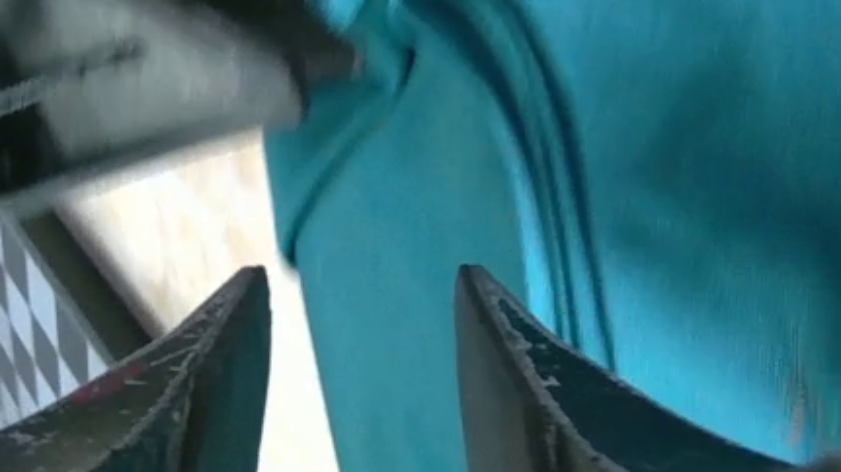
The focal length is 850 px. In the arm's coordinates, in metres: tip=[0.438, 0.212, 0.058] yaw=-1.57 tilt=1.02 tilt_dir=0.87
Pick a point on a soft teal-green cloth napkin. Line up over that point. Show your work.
Soft teal-green cloth napkin: at (644, 123)
Spot straight below the gripper: (512, 231)
Offset right in the image: about 0.029 m
Offset up in the image: about 0.029 m
Image right, in the arm's axes = (cos(yaw), sin(yaw)) = (cos(-1.57), sin(-1.57)) = (0.001, -1.000)
Image up, in the arm's axes = (-sin(yaw), cos(yaw)) = (1.000, 0.001)
Move = offset right * image right + offset up * image up = 0.029 * (0.001, -1.000) + 0.029 * (1.000, 0.001) = (0.029, -0.029) m
Goal = tip + move = (0.438, 0.212) + (0.029, -0.029) = (0.467, 0.183) m
Distance to move = sqrt(0.029^2 + (-0.029)^2) = 0.041 m
Lined up to begin with (within 0.02 m)? 0.041 >= 0.02, so no
